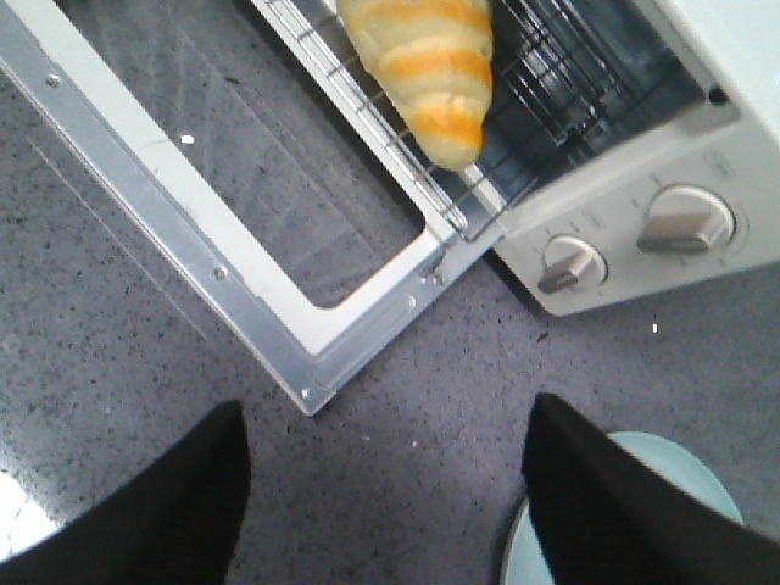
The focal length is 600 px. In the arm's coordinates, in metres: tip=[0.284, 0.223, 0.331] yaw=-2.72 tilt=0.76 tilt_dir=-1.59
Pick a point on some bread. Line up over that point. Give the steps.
Bread: at (427, 49)
Going straight down, the gripper lands at: (241, 467)
Gap right in the image ≈ 0.059 m
Gap up in the image ≈ 0.181 m
Image right, in the arm's axes = (cos(yaw), sin(yaw)) = (cos(-2.72), sin(-2.72)) = (-0.912, -0.409)
Image up, in the arm's axes = (-sin(yaw), cos(yaw)) = (0.409, -0.912)
Move = gap right × image right + gap up × image up = 0.059 × (-0.912, -0.409) + 0.181 × (0.409, -0.912) = (0.020, -0.189) m
Target = tip + move = (0.284, 0.223) + (0.020, -0.189) = (0.304, 0.034) m
Length of the move = √(0.020² + (-0.189)²) = 0.190 m
Lined up before the move (within 0.02 m)? 0.190 ≥ 0.02, so no
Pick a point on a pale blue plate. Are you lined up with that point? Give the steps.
Pale blue plate: at (656, 451)
Going straight down, the gripper lands at: (241, 467)
Gap right in the image ≈ 0.268 m
Gap up in the image ≈ 0.004 m
Image right, in the arm's axes = (cos(yaw), sin(yaw)) = (cos(-2.72), sin(-2.72)) = (-0.912, -0.409)
Image up, in the arm's axes = (-sin(yaw), cos(yaw)) = (0.409, -0.912)
Move = gap right × image right + gap up × image up = 0.268 × (-0.912, -0.409) + 0.004 × (0.409, -0.912) = (-0.243, -0.113) m
Target = tip + move = (0.284, 0.223) + (-0.243, -0.113) = (0.041, 0.110) m
Length of the move = √((-0.243)² + (-0.113)²) = 0.268 m
Lined up (within 0.02 m)? 0.268 ≥ 0.02, so no
